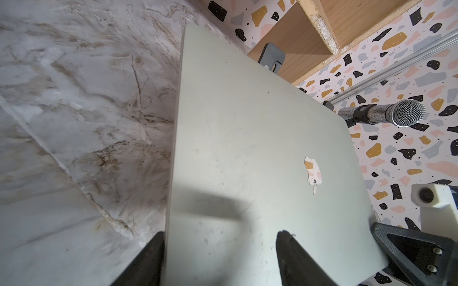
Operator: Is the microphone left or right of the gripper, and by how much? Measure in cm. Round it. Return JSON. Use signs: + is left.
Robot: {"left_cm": -35}
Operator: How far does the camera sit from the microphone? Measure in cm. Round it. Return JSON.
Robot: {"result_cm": 31}
